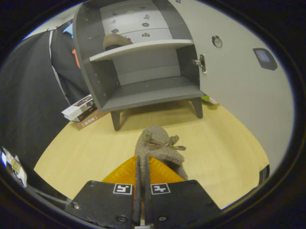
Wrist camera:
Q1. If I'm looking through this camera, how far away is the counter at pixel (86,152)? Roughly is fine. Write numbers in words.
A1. twenty-nine centimetres

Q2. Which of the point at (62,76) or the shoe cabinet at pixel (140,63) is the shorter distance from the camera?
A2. the shoe cabinet at pixel (140,63)

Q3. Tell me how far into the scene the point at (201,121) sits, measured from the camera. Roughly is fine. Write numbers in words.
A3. thirty-six centimetres

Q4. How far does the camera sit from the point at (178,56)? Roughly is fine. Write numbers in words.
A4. forty-four centimetres

